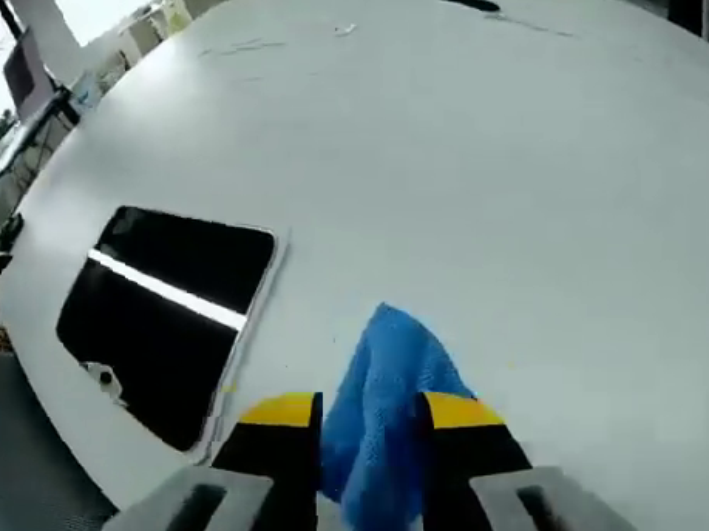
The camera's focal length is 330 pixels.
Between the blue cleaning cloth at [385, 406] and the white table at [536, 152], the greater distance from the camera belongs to the white table.
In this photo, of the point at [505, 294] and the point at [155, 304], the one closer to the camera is the point at [505, 294].
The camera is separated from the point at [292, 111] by 11.8in.
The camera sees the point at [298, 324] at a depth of 7.3in.
